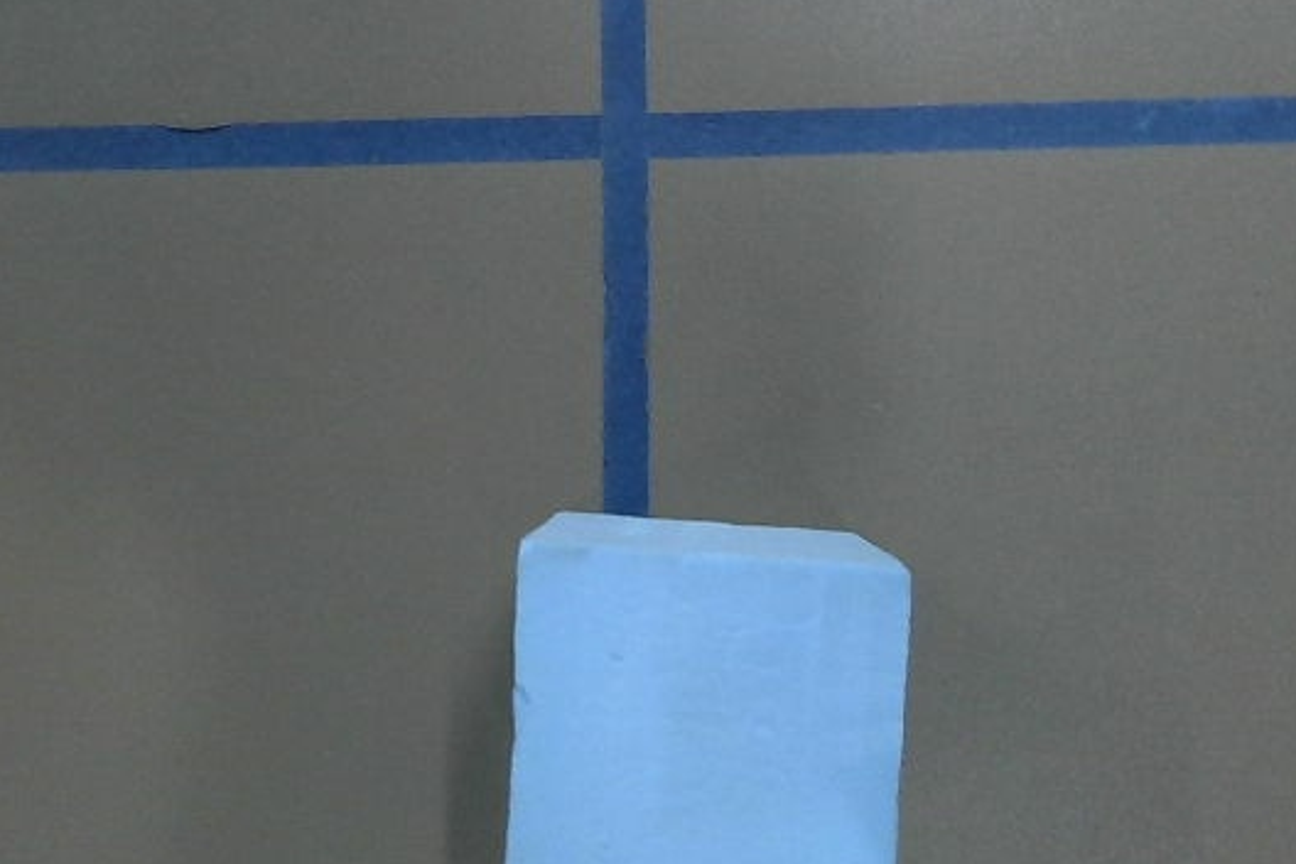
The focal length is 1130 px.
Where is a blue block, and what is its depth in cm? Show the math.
Pixel: (710, 668)
Edge pixels: (515, 719), (903, 738)
Apparent span = √((903 - 515)² + (738 - 719)²) = 388 px
Physical span ≈ 5.9 cm
Distance from the camera = focal length · physical span / apparent span = 1130 · 5.9 / 388 = 17.2 cm
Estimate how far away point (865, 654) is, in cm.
17.2
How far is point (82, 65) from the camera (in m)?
0.254
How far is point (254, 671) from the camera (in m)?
0.241
